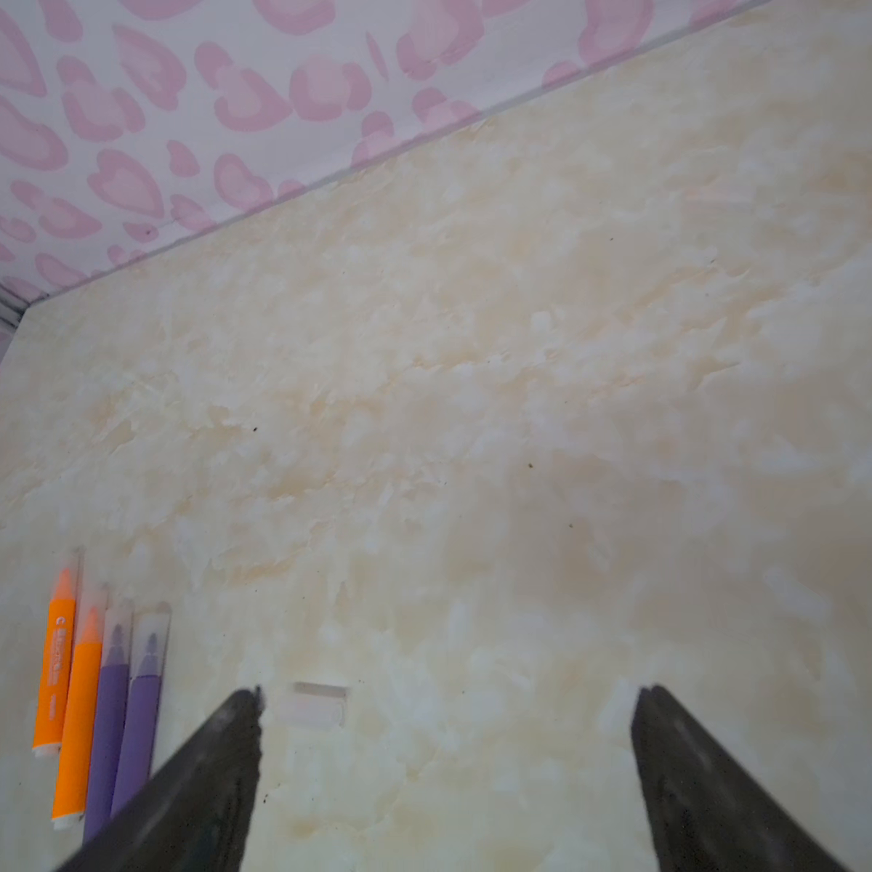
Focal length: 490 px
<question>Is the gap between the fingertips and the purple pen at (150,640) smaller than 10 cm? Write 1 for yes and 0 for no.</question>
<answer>0</answer>
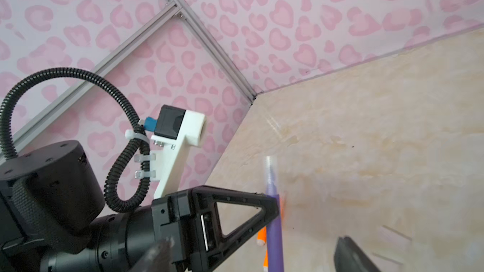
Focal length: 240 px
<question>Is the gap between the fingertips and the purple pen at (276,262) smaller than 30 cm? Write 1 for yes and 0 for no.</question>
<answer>1</answer>
